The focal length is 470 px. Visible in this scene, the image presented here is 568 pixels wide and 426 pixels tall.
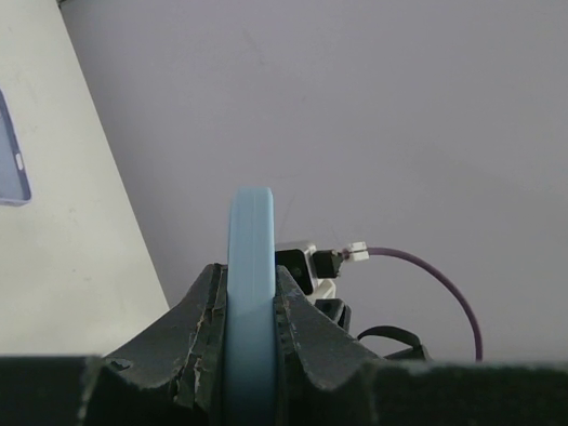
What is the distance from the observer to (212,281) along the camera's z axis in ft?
0.40

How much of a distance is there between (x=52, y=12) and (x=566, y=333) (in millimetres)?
963

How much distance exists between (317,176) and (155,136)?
0.956ft

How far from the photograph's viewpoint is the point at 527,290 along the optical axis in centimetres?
72.6

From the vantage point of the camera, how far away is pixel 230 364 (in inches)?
4.05

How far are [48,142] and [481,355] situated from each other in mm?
706

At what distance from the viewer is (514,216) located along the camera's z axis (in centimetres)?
72.6

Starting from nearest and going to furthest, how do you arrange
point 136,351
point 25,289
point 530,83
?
point 136,351, point 25,289, point 530,83

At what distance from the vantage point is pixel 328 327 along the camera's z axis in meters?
0.09

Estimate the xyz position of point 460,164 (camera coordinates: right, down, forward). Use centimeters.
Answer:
(26.9, -7.4, 73.6)

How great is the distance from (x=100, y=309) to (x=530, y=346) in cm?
62.8

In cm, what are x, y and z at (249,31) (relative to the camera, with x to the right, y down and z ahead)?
(-5.9, -30.2, 78.0)

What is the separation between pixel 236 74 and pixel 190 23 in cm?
12.2

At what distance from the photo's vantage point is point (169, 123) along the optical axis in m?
0.81

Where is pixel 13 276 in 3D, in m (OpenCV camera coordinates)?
(-0.274, 0.064, 0.456)

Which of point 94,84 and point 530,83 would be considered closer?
point 530,83

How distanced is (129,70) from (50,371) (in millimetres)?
864

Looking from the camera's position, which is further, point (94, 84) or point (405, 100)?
point (94, 84)

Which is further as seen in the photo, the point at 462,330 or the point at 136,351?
the point at 462,330

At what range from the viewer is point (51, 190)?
0.57 m

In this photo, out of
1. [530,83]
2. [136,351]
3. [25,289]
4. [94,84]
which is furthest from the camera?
[94,84]

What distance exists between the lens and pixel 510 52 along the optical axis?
2.361 feet

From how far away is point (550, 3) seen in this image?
0.71 metres
